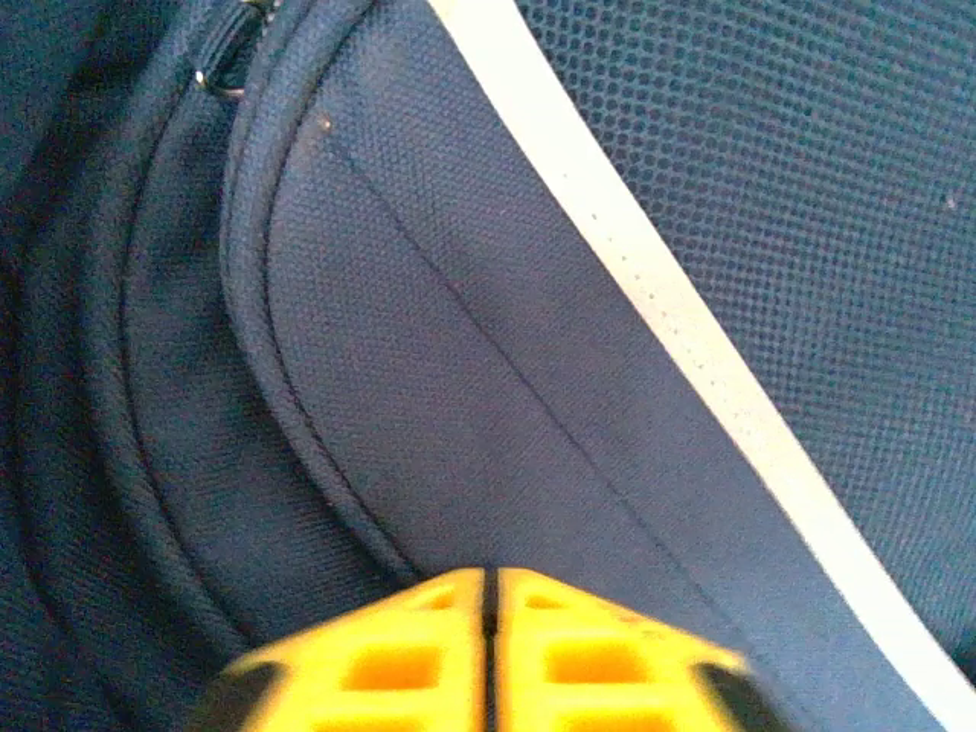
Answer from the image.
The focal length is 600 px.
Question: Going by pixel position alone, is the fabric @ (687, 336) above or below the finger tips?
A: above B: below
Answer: A: above

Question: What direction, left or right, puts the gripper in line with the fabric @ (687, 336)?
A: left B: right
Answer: B: right

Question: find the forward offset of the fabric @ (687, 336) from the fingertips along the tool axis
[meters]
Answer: 0.019 metres

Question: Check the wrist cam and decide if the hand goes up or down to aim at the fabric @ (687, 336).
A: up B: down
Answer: A: up

